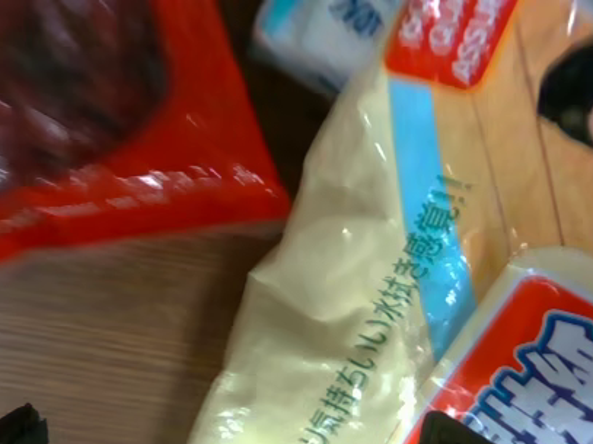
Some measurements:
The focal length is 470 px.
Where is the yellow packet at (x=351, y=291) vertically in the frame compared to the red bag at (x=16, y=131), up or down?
Down

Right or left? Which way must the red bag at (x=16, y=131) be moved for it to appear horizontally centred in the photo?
Right

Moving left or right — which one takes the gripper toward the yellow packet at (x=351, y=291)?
Right

